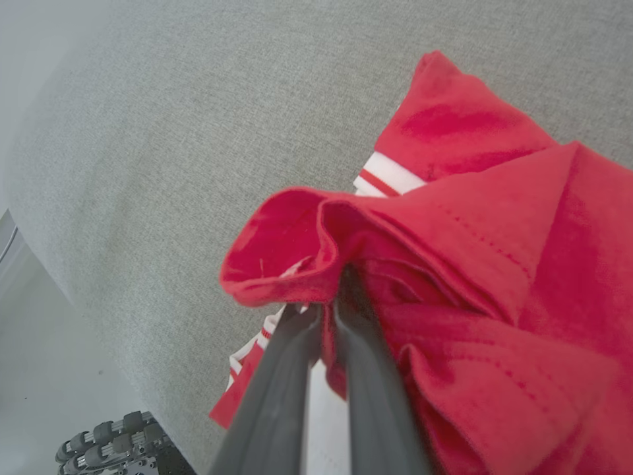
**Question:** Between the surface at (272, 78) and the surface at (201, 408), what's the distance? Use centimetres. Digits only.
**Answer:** 19.7

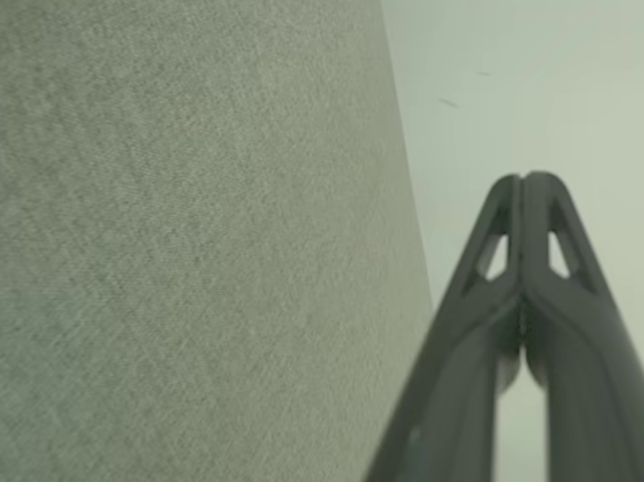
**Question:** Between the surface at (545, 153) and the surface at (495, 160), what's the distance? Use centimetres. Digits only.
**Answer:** 4.7

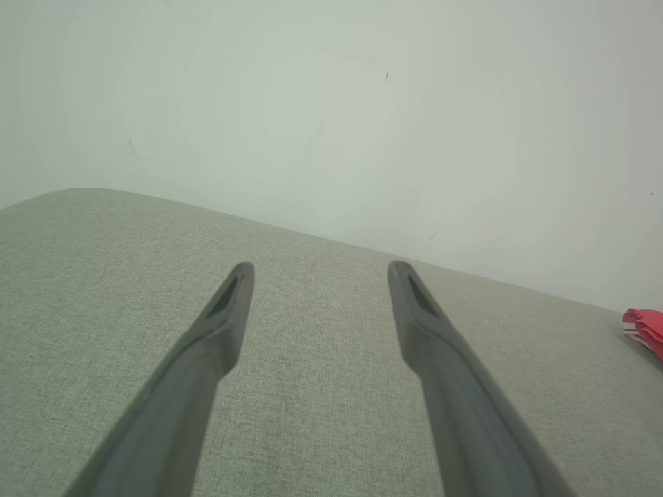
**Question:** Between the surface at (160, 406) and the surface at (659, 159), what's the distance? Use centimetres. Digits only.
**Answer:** 88.3

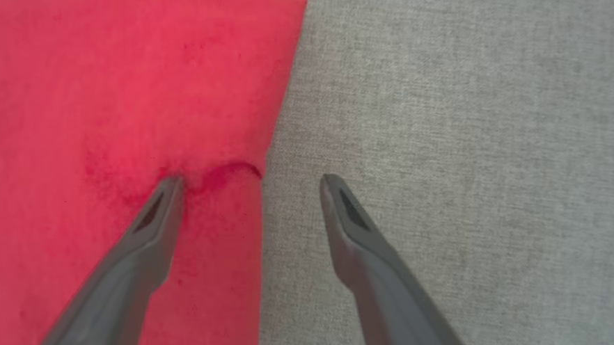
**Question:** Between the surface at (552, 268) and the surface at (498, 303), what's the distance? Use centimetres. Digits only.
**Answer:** 2.4

